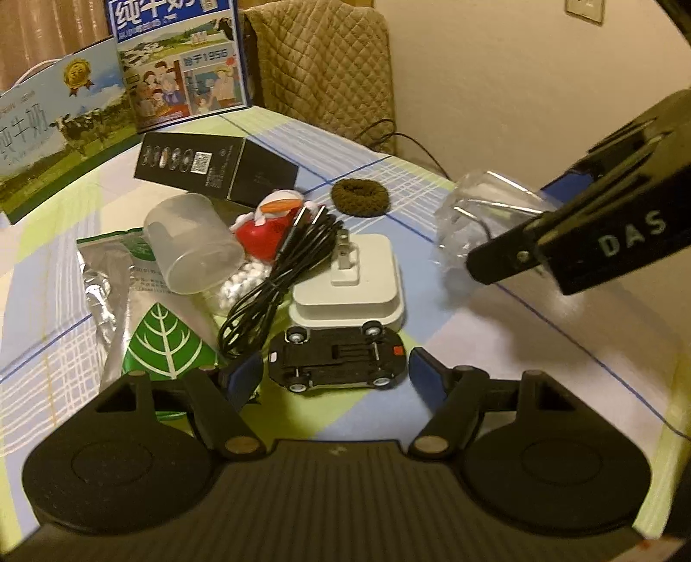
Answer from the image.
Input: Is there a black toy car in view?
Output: yes
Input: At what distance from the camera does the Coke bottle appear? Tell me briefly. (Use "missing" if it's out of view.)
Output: missing
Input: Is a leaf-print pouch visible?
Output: yes
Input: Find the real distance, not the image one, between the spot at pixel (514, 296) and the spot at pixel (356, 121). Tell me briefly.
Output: About 75.2 centimeters apart.
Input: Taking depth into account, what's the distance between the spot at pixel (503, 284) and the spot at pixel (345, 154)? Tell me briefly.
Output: approx 22.5 centimeters
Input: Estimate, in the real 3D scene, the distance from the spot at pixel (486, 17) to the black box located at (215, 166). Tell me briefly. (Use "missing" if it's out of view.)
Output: Close to 69.3 centimeters.
